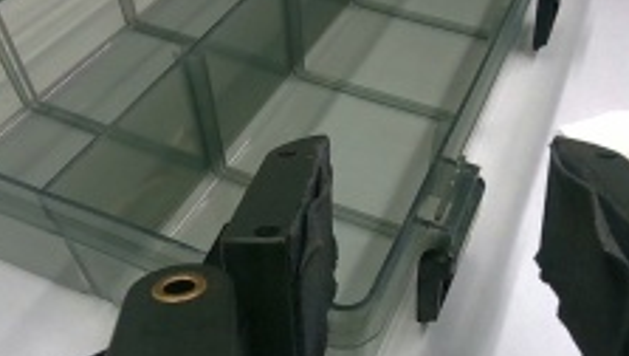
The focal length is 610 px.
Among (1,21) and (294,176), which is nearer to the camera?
(294,176)

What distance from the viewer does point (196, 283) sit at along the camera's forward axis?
7.7cm

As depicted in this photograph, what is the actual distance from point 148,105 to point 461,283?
0.09m

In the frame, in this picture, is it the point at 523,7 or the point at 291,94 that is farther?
the point at 291,94

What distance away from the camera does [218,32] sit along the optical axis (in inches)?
6.45

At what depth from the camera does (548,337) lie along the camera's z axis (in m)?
0.14

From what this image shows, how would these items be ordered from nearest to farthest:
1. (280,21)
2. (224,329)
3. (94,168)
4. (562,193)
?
(224,329), (562,193), (94,168), (280,21)

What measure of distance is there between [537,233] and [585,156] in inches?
2.63

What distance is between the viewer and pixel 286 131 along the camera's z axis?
0.19 m

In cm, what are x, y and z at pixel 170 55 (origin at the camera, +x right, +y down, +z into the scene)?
(-4.7, -4.0, 21.5)

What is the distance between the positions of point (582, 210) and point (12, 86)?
0.17 meters

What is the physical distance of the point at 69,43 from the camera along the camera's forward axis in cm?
20.5

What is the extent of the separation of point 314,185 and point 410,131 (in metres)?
0.10

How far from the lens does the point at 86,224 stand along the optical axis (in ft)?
0.38

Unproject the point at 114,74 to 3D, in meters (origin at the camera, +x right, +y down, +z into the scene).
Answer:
(-0.063, -0.032, 0.208)

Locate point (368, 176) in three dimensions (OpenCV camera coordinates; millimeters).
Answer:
(16, 0, 174)

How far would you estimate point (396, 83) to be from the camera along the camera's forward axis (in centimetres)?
20.2

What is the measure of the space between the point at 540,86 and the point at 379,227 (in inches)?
3.33

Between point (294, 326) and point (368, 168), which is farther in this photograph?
point (368, 168)

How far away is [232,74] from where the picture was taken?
175mm

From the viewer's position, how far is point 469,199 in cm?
12.9

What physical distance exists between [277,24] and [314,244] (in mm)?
116

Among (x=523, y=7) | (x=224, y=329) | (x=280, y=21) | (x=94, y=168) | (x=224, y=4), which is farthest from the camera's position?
(x=224, y=4)
